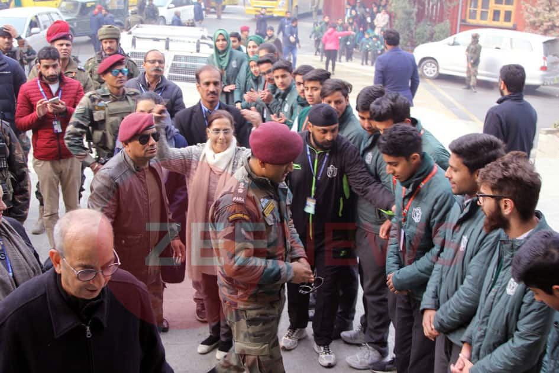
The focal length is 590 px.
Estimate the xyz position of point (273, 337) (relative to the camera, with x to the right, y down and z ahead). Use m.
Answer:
(-0.04, 0.93, 3.63)

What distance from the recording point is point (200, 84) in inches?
226

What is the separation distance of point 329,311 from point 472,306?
68.6 inches

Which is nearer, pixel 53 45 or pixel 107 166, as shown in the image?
pixel 107 166

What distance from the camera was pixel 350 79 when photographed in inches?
781

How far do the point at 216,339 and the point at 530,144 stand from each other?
13.3 ft

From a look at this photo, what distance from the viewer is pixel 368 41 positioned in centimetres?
2352

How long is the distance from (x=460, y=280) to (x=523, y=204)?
648mm

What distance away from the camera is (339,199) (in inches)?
184

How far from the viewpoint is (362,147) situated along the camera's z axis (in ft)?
15.7

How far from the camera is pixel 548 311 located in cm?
280

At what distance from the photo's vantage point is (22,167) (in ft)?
16.0

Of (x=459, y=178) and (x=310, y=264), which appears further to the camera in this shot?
(x=310, y=264)

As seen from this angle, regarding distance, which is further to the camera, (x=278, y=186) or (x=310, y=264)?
(x=310, y=264)

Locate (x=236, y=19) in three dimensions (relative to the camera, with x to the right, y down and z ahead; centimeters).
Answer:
(-231, -904, 3216)

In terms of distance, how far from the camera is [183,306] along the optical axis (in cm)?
572

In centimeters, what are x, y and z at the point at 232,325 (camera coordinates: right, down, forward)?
(-29, 86, 364)

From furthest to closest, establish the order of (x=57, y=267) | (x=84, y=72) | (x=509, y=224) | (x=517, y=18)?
(x=517, y=18) → (x=84, y=72) → (x=509, y=224) → (x=57, y=267)

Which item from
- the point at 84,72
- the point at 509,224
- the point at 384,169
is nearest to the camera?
the point at 509,224

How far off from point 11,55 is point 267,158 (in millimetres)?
6436

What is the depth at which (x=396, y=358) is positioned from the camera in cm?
434

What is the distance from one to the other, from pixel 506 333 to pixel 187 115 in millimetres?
3745

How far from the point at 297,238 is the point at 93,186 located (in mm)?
1496
